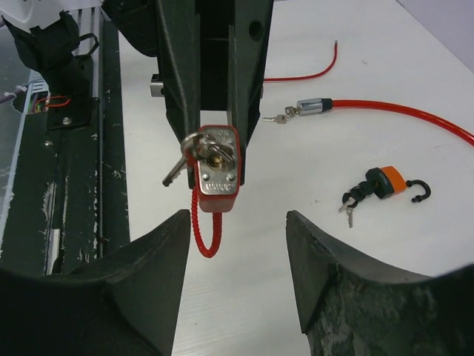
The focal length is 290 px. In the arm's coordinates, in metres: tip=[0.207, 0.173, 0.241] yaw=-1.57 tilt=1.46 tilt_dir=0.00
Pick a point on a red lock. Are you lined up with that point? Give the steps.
Red lock: pixel (216, 174)
Where the gripper would land, going straight down: (238, 217)
Offset right in the picture ≈ -0.009 m
Offset up in the picture ≈ -0.001 m
Picture right, in the arm's axes = (cos(yaw), sin(yaw)) = (cos(-1.57), sin(-1.57)) = (0.001, -1.000)
Picture up, in the arm's axes = (-sin(yaw), cos(yaw)) = (1.000, 0.001)
Move = offset right × picture right + offset up × picture up = -0.009 × (0.001, -1.000) + (-0.001) × (1.000, 0.001) = (-0.001, 0.009) m
Target = tip + move = (0.207, 0.173) + (-0.001, 0.009) = (0.206, 0.182) m
Distance to move = √((-0.001)² + 0.009²) = 0.009 m
Lined up (within 0.02 m)? 0.009 < 0.02, so yes
